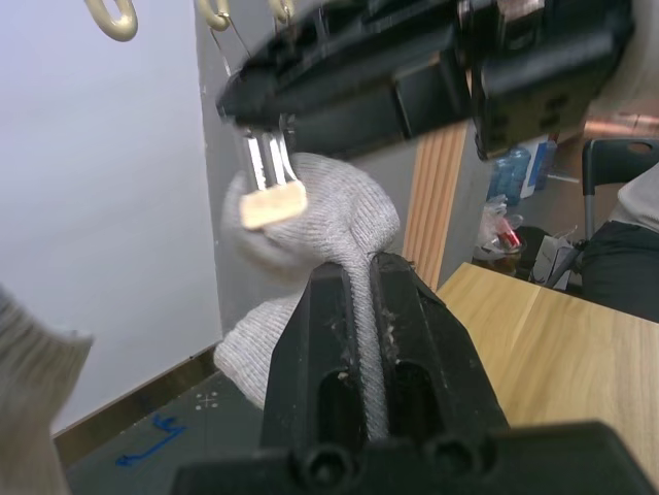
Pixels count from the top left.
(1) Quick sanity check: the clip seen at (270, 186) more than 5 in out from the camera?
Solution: nope
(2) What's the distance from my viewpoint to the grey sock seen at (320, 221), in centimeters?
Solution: 10.4 cm
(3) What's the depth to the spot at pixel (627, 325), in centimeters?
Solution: 44.2 cm
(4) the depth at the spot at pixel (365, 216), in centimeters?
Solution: 10.8 cm
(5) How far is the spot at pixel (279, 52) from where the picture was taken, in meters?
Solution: 0.098 m
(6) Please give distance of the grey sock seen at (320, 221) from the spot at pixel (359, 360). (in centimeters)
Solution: 4.2 cm
